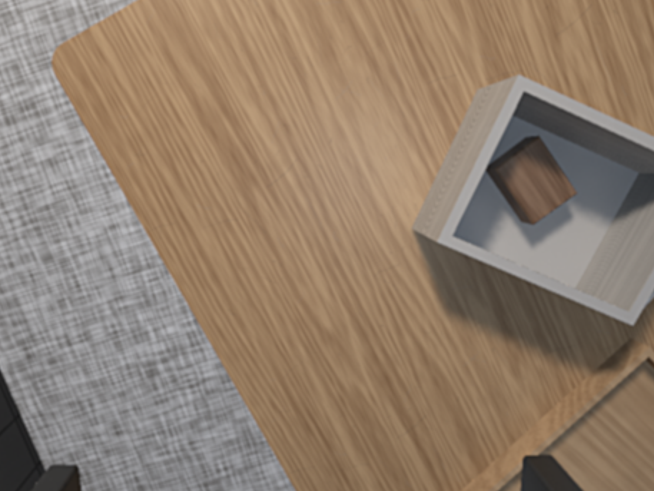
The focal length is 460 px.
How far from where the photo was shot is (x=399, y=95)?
351mm

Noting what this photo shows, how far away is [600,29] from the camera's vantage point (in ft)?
1.17

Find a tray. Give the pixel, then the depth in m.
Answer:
(627, 470), 0.426 m

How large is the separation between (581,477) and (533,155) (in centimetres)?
28.5

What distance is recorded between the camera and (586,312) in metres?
0.40

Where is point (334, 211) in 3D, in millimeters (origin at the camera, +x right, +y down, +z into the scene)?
(4, -27, 363)

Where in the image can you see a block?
(531, 179)

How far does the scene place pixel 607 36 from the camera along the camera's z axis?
14.13 inches

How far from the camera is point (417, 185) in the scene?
1.199ft

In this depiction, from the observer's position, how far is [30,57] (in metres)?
0.32

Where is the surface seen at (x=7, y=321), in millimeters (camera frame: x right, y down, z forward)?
(-262, 62, 355)

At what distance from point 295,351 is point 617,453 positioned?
0.29 meters

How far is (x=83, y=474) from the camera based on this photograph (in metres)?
0.39

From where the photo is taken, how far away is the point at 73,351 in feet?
1.20

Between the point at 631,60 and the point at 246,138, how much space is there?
0.954ft

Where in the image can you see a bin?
[594, 226]

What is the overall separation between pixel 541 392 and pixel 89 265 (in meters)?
0.39
